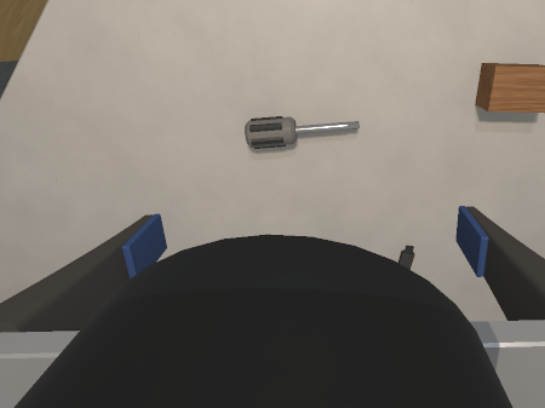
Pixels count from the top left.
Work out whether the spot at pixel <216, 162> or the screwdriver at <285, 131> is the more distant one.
My answer is the spot at pixel <216, 162>.
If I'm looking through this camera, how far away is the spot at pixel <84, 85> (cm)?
The camera is 32.8 centimetres from the spot at pixel <84, 85>.
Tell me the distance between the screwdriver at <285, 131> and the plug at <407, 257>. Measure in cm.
Best guess: 17.8 centimetres.
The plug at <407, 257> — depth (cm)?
About 35.8 centimetres from the camera.
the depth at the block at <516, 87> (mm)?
Roughly 255 millimetres.
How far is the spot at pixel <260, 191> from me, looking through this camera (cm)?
35.2 centimetres from the camera.
